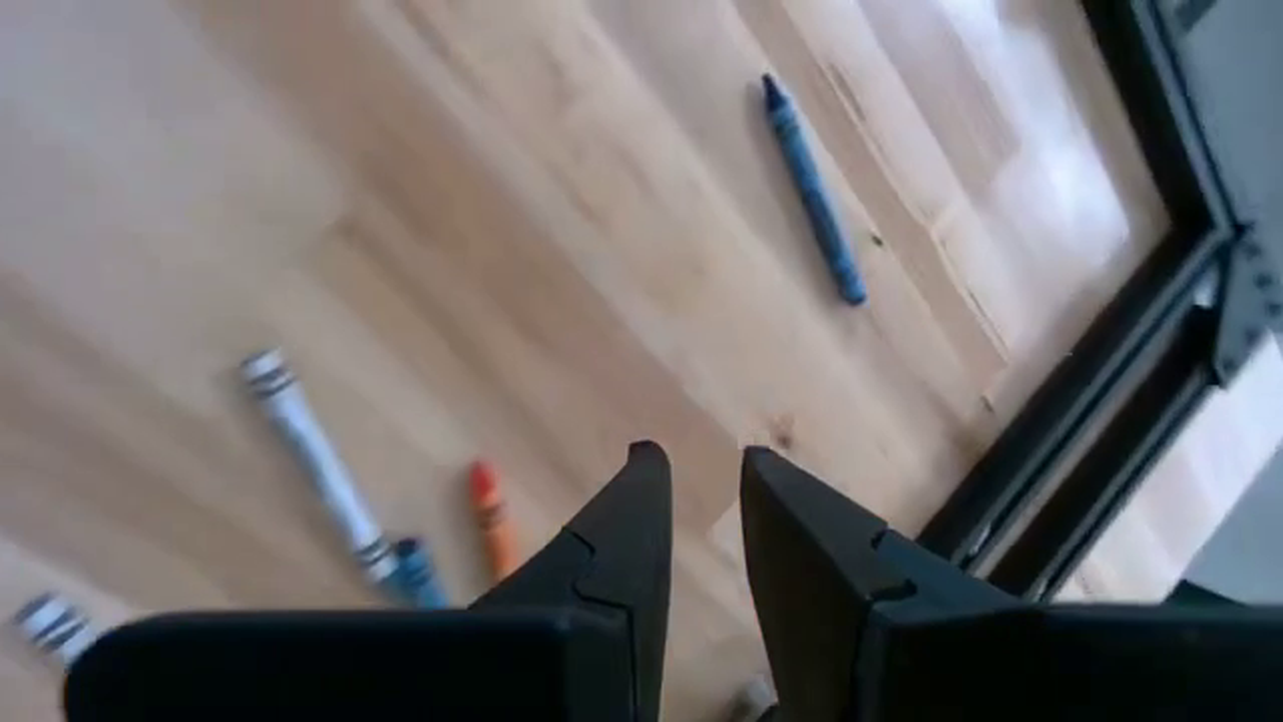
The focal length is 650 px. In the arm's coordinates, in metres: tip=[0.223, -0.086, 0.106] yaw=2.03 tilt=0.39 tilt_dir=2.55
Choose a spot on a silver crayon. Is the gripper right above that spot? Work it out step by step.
Silver crayon: pixel (41, 622)
Going straight down, the gripper lands at: (567, 358)
Error right in the picture ≈ -0.151 m
Error up in the picture ≈ -0.065 m
Picture right, in the arm's axes = (cos(yaw), sin(yaw)) = (cos(2.03), sin(2.03)) = (-0.443, 0.896)
Picture up, in the arm's axes = (-sin(yaw), cos(yaw)) = (-0.896, -0.443)
Move = error right * picture right + error up * picture up = -0.151 * (-0.443, 0.896) + (-0.065) * (-0.896, -0.443) = (0.125, -0.107) m
New position = tip + move = (0.223, -0.086) + (0.125, -0.107) = (0.348, -0.193) m
Distance to move = sqrt(0.125^2 + (-0.107)^2) = 0.165 m
Lined up (within 0.02 m)? 0.165 >= 0.02, so no
